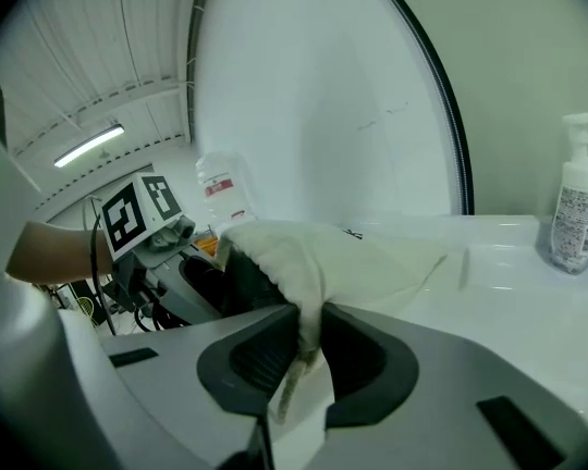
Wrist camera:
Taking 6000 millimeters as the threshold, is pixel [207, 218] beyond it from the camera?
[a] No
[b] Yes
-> [a] No
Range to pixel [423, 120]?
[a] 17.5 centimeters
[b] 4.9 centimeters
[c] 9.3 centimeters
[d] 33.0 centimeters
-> [a] 17.5 centimeters
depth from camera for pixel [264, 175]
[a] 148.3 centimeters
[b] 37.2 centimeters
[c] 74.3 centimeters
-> [c] 74.3 centimeters
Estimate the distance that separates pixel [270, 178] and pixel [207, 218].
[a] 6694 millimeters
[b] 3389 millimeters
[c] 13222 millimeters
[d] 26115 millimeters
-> [b] 3389 millimeters
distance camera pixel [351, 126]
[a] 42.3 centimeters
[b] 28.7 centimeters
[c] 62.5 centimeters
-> [b] 28.7 centimeters
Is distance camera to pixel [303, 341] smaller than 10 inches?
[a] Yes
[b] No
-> [a] Yes
